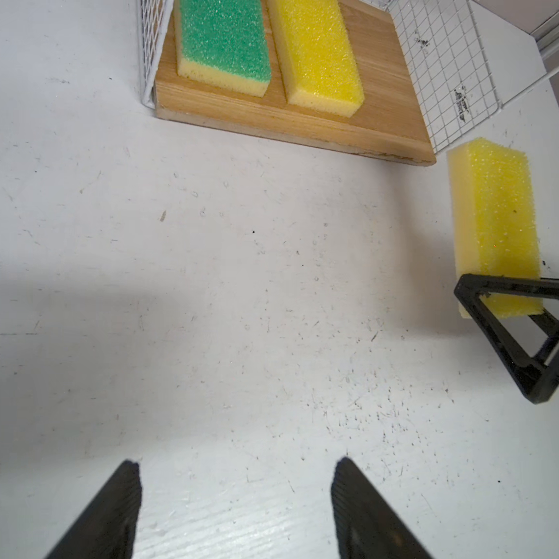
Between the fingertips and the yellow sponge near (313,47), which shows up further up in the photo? the yellow sponge near (313,47)
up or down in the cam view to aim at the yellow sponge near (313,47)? up
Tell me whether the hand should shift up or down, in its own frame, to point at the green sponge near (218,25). up
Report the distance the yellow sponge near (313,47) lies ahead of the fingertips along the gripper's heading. 27 cm
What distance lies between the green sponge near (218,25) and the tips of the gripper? 27 cm
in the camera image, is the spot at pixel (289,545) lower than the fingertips yes
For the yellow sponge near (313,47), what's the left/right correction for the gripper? right 7 cm
